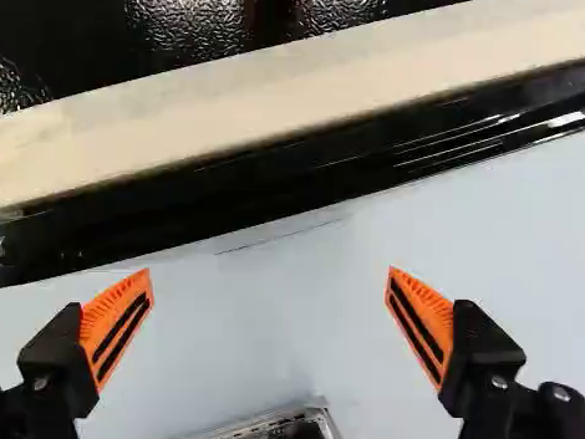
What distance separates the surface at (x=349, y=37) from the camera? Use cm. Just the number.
17.1
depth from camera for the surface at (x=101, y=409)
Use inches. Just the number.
31.4
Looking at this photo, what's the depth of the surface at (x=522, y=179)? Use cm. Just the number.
107.5
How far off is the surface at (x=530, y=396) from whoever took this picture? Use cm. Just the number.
11.4
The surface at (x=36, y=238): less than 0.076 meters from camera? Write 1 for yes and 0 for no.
0
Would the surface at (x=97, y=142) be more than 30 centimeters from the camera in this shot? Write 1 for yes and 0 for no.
0
